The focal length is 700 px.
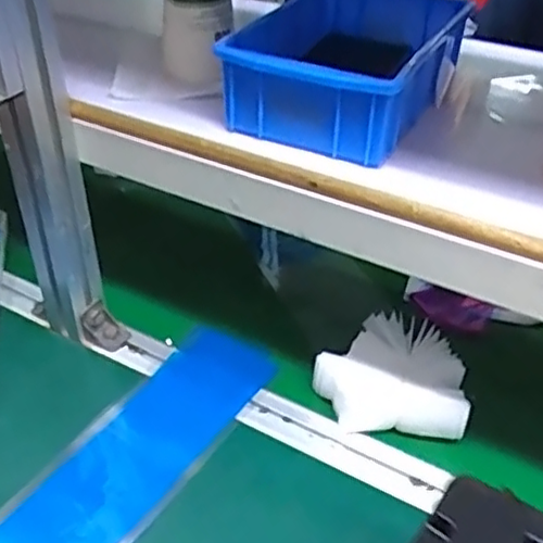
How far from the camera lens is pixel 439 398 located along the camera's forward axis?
1.832 ft

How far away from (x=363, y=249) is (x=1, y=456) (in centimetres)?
32.4

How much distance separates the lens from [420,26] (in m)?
0.573

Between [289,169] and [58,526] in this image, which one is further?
[58,526]

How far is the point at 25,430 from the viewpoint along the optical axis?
1.847 feet

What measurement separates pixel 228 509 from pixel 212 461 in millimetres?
38

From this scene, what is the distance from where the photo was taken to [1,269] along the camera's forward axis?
714 millimetres

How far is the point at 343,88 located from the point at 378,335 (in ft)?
0.785

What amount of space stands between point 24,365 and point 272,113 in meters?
0.332

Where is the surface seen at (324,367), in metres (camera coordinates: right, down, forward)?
(0.044, 0.079, 0.581)

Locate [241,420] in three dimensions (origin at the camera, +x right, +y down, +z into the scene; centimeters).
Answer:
(-2.5, 12.4, 58.0)

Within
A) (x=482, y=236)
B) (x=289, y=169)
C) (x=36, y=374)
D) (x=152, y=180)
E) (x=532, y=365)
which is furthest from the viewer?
(x=532, y=365)

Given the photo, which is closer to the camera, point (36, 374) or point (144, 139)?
point (144, 139)

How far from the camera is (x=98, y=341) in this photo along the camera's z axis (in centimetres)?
64.6

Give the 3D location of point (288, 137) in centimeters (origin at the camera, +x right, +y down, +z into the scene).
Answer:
(1.2, -9.2, 47.8)

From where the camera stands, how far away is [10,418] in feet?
1.880

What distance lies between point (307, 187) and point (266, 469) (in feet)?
0.755

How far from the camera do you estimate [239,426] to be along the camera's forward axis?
56.8 cm

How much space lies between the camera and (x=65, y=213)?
1.875 ft

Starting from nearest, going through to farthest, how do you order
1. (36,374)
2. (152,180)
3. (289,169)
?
(289,169), (152,180), (36,374)

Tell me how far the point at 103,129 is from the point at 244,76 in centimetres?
13.1

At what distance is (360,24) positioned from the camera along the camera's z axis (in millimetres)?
590

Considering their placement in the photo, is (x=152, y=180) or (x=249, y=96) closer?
(x=249, y=96)
